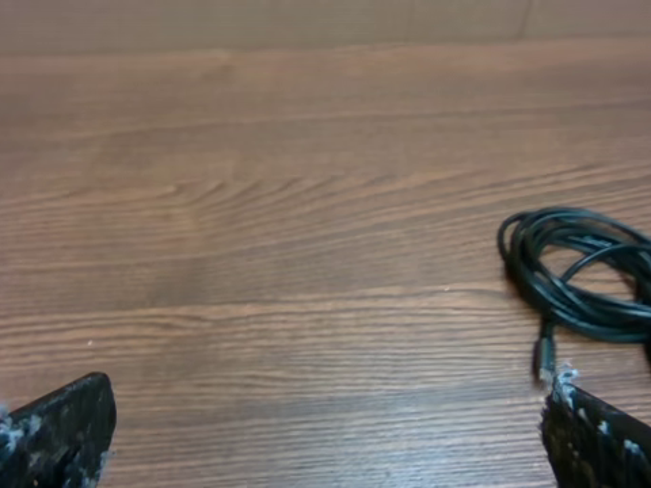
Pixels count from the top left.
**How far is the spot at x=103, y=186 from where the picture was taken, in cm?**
roughly 37.1 centimeters

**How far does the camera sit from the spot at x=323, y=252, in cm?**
roughly 32.1 centimeters

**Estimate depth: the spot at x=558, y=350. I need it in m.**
roughly 0.267 meters

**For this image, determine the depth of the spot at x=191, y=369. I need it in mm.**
roughly 262 millimeters

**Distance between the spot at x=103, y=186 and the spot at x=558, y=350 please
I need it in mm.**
roughly 363 millimeters

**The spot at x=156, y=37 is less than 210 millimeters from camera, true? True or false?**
false

